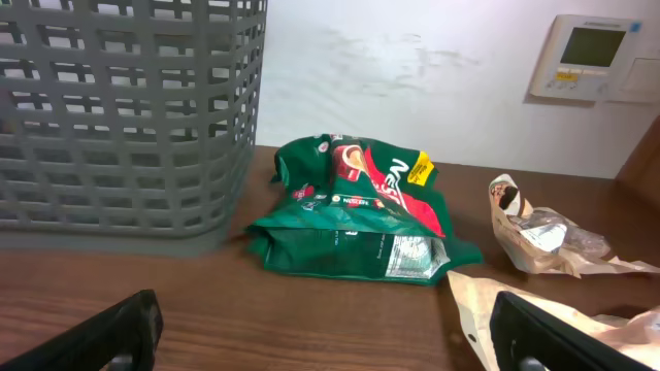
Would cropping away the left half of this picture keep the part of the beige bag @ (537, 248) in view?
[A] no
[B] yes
[B]

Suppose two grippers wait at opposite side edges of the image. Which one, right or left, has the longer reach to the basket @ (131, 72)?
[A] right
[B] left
[A]

